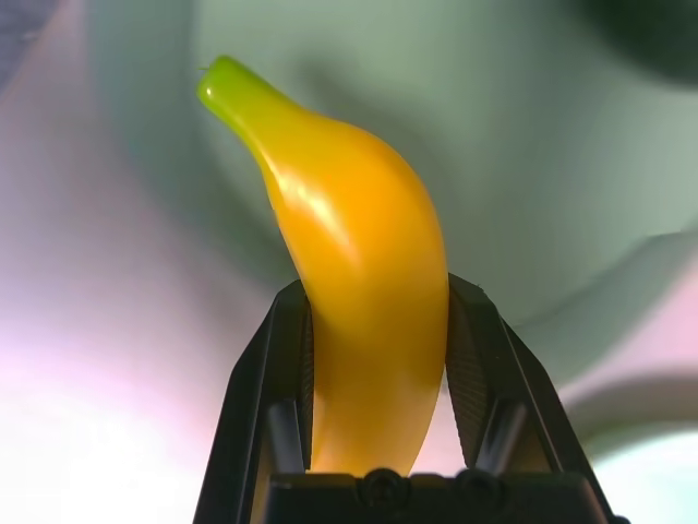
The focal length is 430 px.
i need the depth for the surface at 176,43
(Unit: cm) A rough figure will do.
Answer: That's 13cm.
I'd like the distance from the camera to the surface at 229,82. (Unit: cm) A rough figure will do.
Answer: It's about 10cm away.
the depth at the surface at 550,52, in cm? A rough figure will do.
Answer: Somewhere near 13cm.
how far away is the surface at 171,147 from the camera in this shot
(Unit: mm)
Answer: The camera is 137mm from the surface at 171,147.
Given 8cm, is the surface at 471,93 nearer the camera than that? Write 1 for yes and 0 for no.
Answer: 0
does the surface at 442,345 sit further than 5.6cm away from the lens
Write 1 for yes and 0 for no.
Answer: 1
